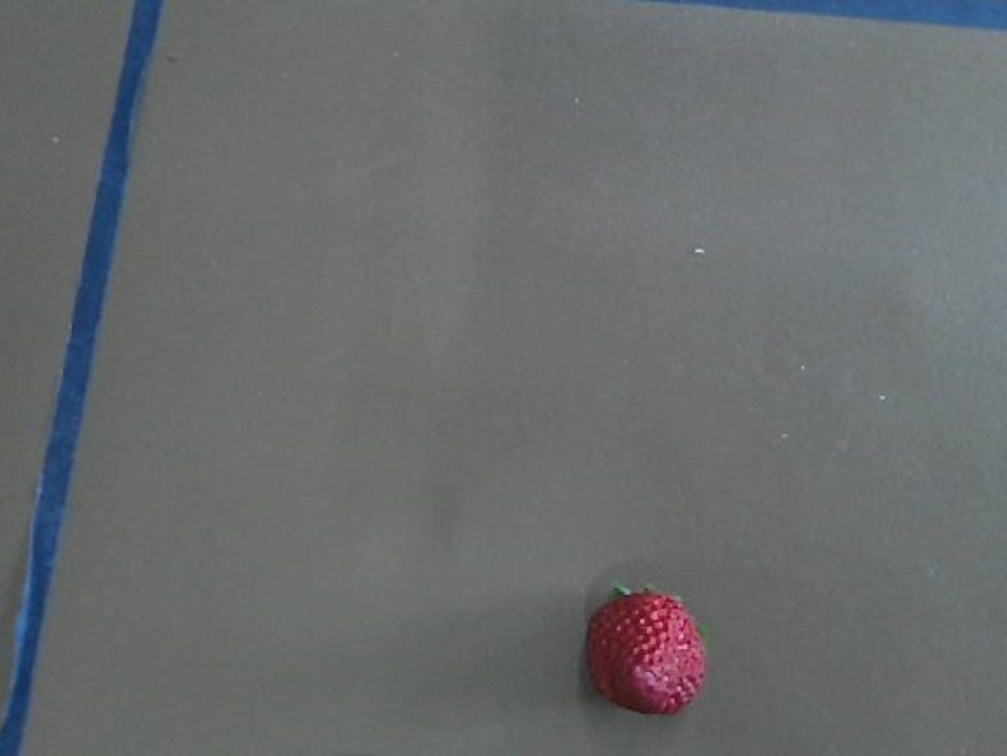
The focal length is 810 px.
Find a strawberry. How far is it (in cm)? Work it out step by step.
Location: (644, 637)
Edge pixels: (586, 651), (705, 651)
Size in pixels = 705 − 586 = 119 px
Physical size ≈ 3.1 cm
Distance = focal length × physical size / size in pixels = 810 × 3.1 / 119 = 21.1 cm
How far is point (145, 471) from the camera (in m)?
0.25
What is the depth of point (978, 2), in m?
0.24
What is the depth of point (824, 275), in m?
0.24
